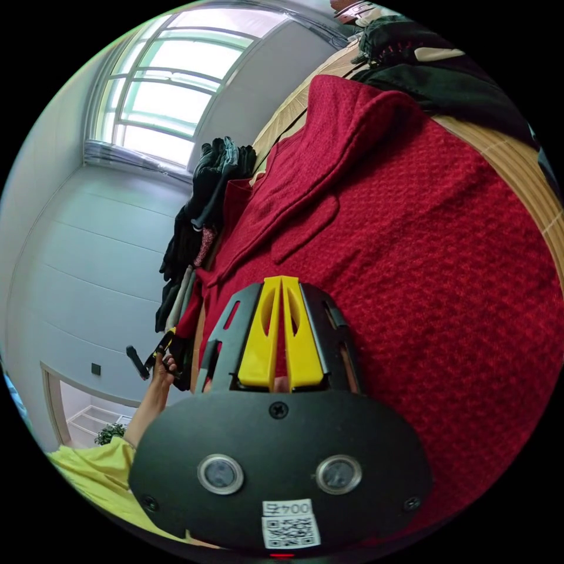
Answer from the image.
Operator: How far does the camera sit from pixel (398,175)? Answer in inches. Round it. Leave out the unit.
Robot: 4
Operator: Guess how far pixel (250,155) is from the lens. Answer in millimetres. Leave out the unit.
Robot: 659
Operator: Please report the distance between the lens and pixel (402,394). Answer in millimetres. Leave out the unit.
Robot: 69
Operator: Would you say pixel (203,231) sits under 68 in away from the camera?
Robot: Yes
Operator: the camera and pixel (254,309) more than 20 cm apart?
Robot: No
